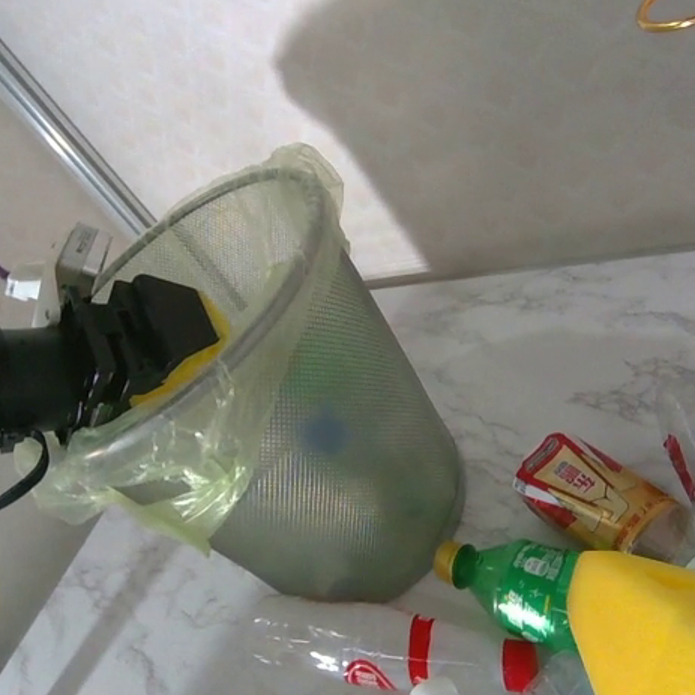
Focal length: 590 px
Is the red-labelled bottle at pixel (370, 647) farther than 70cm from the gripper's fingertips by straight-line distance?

no

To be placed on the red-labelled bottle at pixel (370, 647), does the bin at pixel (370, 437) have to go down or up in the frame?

down

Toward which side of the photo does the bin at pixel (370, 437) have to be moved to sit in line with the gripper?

left

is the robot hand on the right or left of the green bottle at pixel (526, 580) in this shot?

left

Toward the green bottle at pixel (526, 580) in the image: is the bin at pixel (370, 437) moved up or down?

down

